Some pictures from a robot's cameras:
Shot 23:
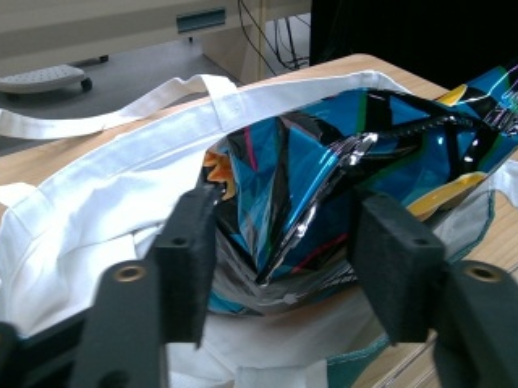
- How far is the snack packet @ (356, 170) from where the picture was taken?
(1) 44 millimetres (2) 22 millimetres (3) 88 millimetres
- 3
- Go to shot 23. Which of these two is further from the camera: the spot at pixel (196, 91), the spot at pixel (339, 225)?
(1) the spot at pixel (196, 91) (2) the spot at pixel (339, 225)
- 1
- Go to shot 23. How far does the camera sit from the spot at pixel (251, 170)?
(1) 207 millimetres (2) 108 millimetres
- 2
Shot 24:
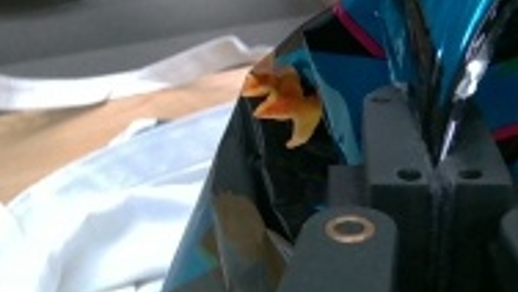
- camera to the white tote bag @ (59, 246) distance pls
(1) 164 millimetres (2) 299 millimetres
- 2
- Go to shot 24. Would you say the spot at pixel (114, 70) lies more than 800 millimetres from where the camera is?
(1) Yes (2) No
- 1
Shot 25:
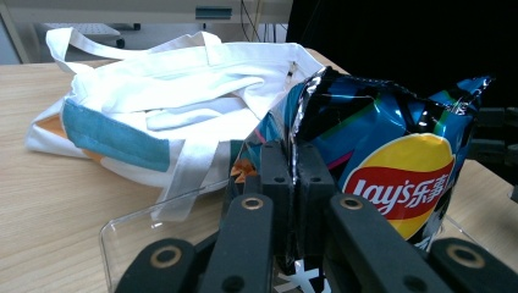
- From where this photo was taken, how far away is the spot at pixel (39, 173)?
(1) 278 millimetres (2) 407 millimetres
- 1
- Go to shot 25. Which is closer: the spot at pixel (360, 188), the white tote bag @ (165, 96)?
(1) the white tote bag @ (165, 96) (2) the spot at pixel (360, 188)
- 2
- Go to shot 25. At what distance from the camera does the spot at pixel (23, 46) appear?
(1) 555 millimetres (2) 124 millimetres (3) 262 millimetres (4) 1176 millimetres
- 4
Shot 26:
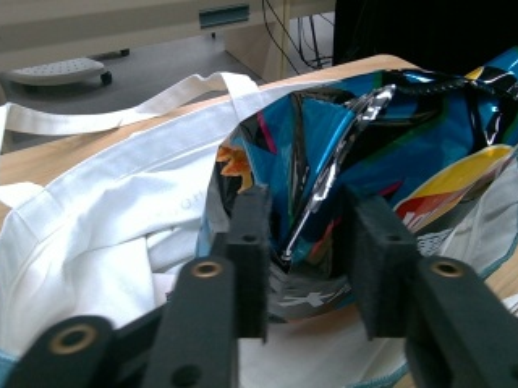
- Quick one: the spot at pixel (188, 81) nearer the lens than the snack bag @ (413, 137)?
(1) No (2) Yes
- 1
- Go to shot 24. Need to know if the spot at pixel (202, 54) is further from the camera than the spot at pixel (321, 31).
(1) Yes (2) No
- 1
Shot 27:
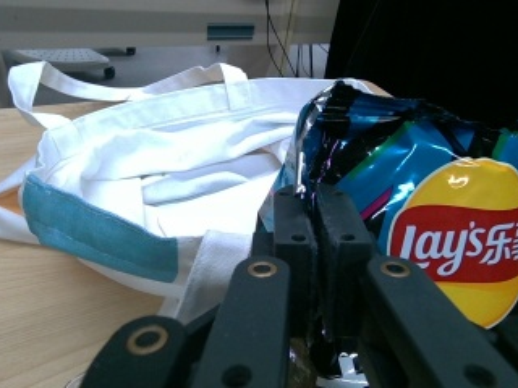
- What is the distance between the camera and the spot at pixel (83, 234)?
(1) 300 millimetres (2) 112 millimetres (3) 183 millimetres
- 3
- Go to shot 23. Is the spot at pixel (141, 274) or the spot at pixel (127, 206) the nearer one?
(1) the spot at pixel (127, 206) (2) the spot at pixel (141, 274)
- 2
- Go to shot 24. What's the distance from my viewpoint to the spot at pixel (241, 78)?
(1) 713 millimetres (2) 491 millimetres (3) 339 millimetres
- 2
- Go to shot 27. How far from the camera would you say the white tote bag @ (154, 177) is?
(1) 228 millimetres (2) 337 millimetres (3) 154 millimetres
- 2
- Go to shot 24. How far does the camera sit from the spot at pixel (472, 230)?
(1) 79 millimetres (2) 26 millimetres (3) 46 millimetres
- 1
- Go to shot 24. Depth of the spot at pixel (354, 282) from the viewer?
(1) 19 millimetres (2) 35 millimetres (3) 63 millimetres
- 3
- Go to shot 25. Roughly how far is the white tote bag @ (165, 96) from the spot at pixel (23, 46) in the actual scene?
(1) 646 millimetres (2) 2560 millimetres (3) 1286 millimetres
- 3
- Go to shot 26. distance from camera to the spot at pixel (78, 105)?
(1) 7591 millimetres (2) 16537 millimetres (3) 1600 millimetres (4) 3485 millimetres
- 3
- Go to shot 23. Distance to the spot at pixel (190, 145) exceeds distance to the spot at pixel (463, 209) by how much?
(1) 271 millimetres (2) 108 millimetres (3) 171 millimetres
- 2
